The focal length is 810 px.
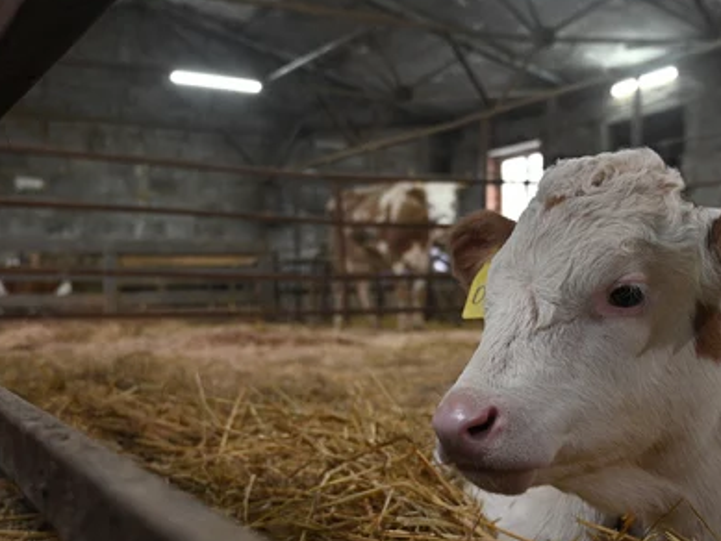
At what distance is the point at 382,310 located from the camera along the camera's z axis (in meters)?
8.37

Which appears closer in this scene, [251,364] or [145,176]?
[251,364]

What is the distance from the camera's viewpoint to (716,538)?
4.95 ft

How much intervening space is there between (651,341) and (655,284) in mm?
111

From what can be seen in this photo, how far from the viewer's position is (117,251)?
1115 centimetres

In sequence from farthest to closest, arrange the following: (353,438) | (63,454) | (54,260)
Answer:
(54,260) → (353,438) → (63,454)

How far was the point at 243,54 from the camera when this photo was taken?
17.8 m

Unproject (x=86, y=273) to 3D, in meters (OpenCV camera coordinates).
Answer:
(-2.91, 0.04, 8.56)

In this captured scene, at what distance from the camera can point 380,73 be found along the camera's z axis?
16969 millimetres

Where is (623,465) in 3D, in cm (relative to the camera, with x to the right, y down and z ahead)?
(51, 38, 155)

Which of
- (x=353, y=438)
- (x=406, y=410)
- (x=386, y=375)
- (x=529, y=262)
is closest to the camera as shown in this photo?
(x=529, y=262)

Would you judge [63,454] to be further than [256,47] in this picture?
No

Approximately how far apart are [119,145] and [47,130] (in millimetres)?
1457

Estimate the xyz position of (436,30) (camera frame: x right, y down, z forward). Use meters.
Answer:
(1.07, -3.38, 11.57)

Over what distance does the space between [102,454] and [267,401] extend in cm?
224

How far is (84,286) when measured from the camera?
562 inches

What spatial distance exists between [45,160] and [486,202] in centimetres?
857

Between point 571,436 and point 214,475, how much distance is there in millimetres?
971

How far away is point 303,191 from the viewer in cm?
1989

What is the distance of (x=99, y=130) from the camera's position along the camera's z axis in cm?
1682

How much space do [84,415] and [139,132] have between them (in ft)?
51.1

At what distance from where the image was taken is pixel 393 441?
7.19ft

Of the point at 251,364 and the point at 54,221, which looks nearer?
the point at 251,364
